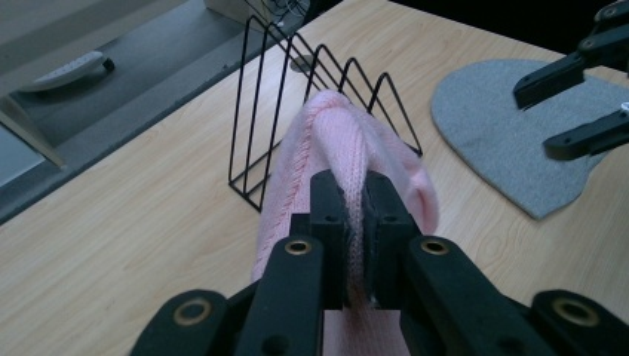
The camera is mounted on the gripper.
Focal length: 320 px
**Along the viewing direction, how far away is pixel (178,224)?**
Approximately 382 mm.

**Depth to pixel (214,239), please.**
About 366 mm.

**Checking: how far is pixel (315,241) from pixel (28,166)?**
Straight line: 1559 mm.

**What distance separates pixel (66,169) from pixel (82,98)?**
It comes to 455 mm.

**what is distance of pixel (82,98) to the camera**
Approximately 1533 mm.

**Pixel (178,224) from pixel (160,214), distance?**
About 31 mm.

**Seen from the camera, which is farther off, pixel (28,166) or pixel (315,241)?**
Pixel (28,166) lies farther out.

